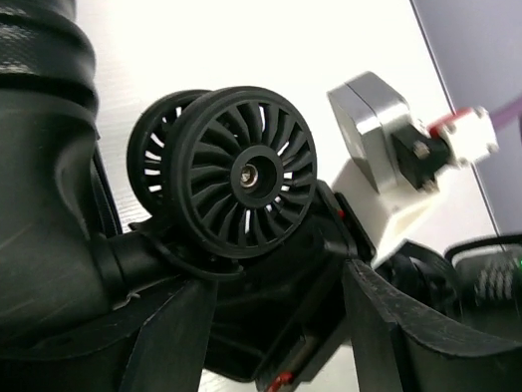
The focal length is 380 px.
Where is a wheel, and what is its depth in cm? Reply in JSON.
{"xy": [240, 154], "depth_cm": 12.5}
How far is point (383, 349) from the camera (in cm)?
8.6
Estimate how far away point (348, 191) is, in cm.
18.8
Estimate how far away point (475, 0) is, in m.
0.52
